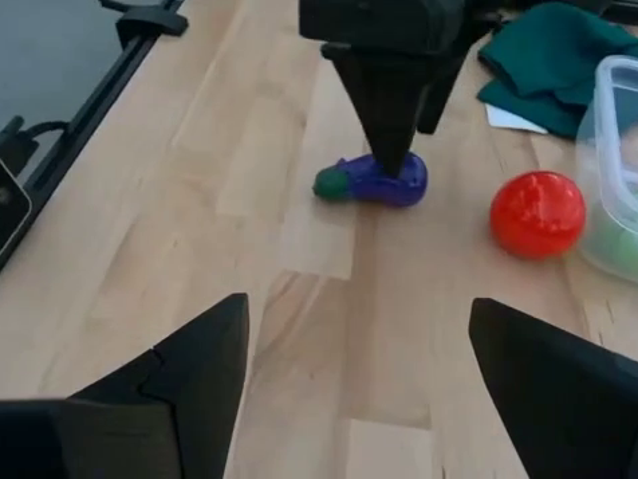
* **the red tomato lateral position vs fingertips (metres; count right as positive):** 0.120
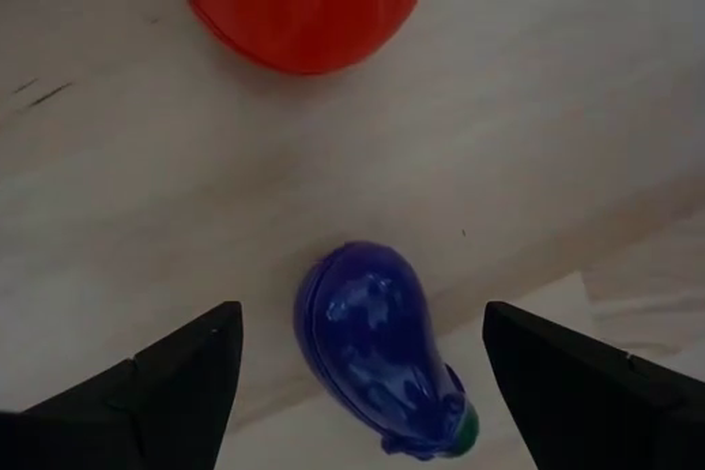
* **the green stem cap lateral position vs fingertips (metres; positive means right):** 0.030
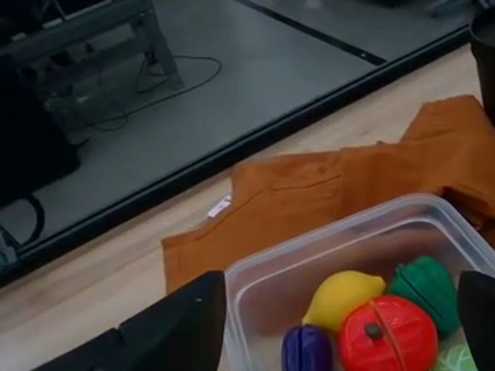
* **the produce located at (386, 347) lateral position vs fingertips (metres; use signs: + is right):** 0.036
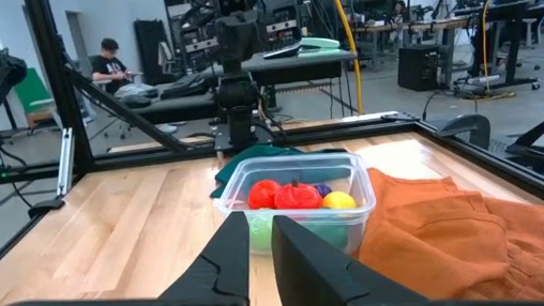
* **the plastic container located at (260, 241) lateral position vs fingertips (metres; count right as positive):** 0.033
